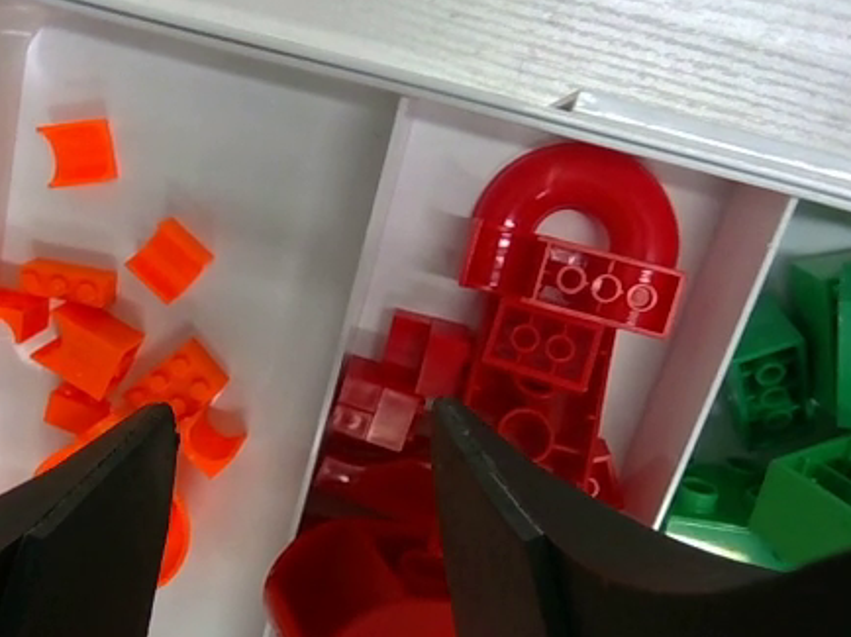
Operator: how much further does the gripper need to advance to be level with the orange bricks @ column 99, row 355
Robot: Approximately 4.1 cm.
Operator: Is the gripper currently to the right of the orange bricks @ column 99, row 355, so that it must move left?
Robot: Yes
